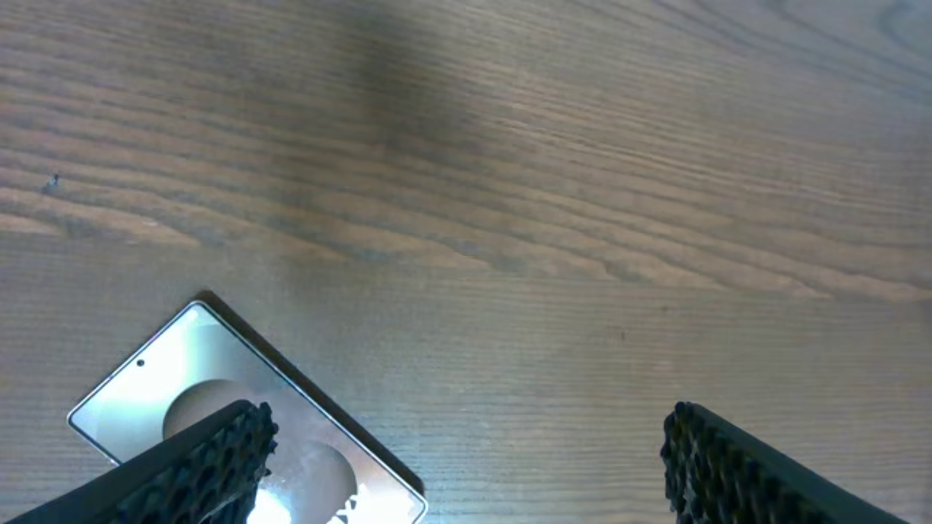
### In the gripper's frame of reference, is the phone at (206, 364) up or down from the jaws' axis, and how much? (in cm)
The gripper should go 7.3 centimeters down.

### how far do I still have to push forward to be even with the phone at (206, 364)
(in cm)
Still 11.2 centimeters.

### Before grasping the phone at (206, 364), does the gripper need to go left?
Yes

